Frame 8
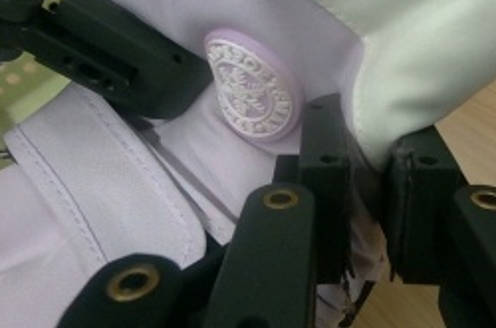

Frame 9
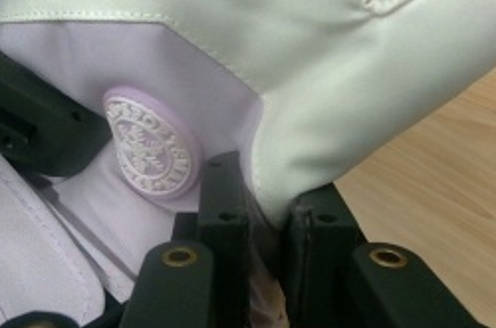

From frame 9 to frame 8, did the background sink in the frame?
no

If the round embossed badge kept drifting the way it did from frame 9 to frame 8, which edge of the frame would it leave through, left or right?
right

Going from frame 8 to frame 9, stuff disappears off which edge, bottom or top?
bottom

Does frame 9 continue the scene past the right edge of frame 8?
yes

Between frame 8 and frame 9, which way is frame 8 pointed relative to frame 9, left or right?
left

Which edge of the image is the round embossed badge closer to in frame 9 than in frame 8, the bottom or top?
bottom

